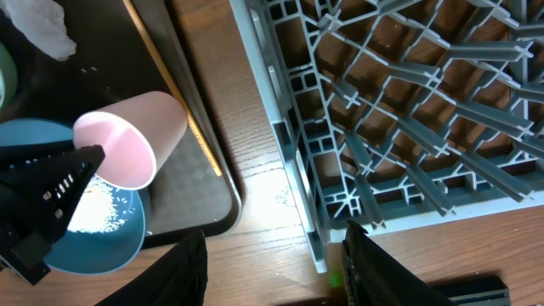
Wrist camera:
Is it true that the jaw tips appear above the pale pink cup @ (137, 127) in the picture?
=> No.
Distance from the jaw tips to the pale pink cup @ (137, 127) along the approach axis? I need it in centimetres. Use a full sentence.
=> The approach-axis offset between the TCP and the pale pink cup @ (137, 127) is 13.8 centimetres.
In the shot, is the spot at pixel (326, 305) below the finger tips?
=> Yes.
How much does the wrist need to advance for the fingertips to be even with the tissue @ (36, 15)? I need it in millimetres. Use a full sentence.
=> Projected onto the approach axis, the distance from the fingertips to the tissue @ (36, 15) comes to 232 millimetres.
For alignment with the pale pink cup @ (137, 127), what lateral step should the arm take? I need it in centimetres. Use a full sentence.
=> The side-to-side move that centers the gripper on the pale pink cup @ (137, 127) is 10.8 centimetres to the left.
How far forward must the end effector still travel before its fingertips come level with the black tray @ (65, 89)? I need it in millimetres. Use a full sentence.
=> The fingertips would come level with the black tray @ (65, 89) after a forward move of 236 millimetres.
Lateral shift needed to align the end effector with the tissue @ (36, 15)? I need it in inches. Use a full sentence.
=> For the fingers to line up with the tissue @ (36, 15), the hand should shift 9.2 inches to the left.
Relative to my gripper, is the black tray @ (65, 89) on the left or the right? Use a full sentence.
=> Compared with the jaws, the black tray @ (65, 89) is off to the left.
